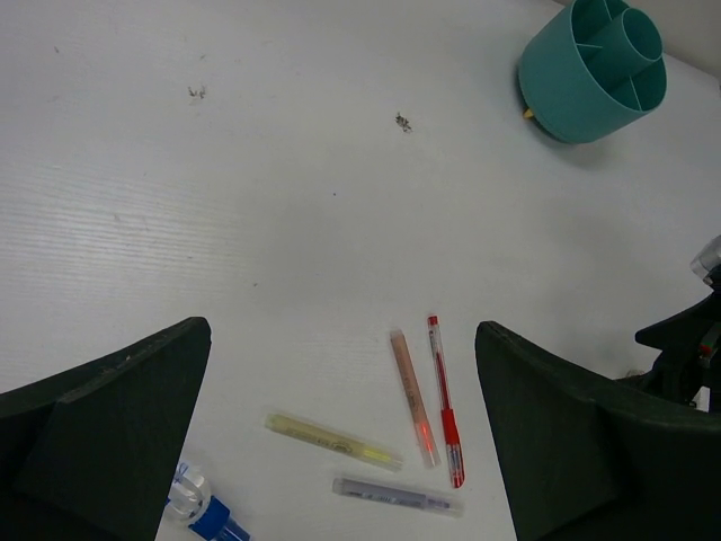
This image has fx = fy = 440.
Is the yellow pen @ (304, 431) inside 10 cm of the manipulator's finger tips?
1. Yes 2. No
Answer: 2.
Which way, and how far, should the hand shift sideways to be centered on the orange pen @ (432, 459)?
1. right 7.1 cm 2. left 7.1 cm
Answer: 1.
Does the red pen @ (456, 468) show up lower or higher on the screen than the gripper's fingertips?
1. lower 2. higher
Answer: 1.
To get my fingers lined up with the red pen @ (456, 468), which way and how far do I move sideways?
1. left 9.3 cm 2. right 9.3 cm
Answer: 2.
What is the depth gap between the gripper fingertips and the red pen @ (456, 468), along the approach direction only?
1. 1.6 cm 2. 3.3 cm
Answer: 2.
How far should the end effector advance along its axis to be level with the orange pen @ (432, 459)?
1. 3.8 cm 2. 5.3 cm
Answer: 1.
